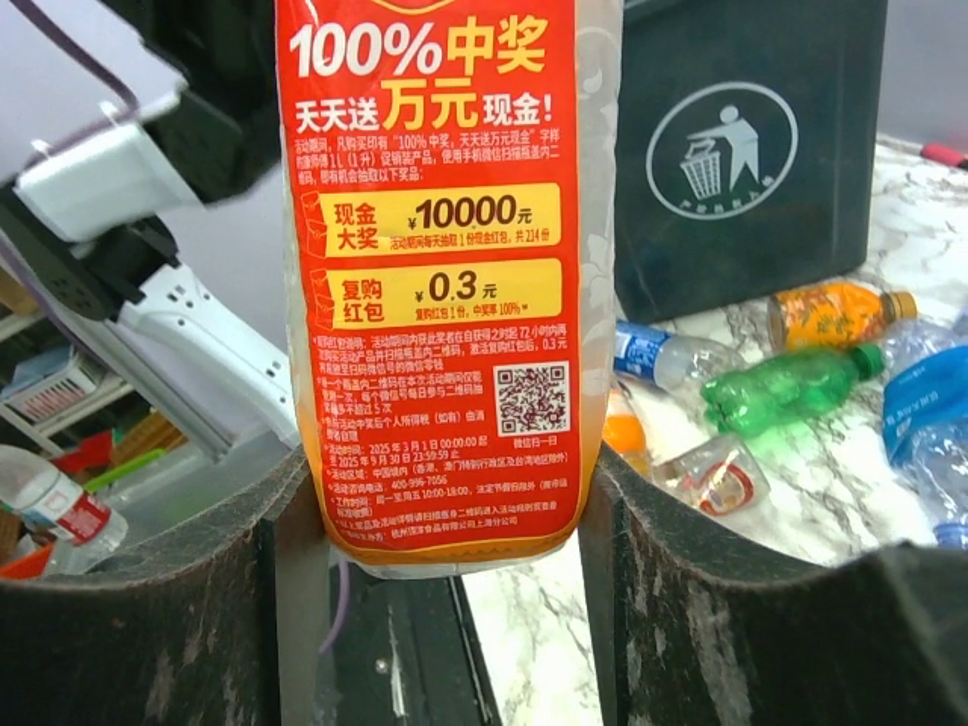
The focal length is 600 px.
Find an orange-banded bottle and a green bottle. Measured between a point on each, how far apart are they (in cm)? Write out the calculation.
Orange-banded bottle: at (623, 434), depth ≈ 53.5 cm
Green bottle: at (802, 384), depth ≈ 49.3 cm
Offset in the image plane ≈ 14.8 cm
Depth offset = 53.5 − 49.3 = 4.2 cm
Straight-line distance = √(offset in the image plane² + depth offset²) = √(14.8² + 4.2²) = 15.4 cm
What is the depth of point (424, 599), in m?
0.556
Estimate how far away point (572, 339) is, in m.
0.107
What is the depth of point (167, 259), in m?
0.509
